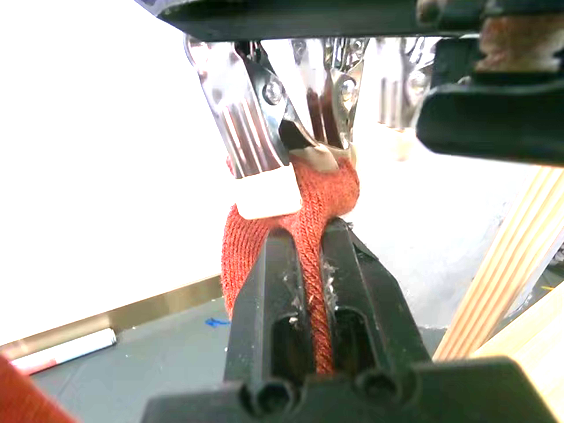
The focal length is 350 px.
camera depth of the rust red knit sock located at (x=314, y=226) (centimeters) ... 8.3
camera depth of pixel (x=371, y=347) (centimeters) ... 6.0
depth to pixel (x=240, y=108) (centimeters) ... 8.3
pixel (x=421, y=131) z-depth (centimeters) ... 8.1
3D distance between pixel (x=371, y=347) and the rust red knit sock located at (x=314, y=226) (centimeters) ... 3.1
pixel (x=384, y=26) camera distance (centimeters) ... 7.0
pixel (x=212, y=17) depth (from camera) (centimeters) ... 7.0
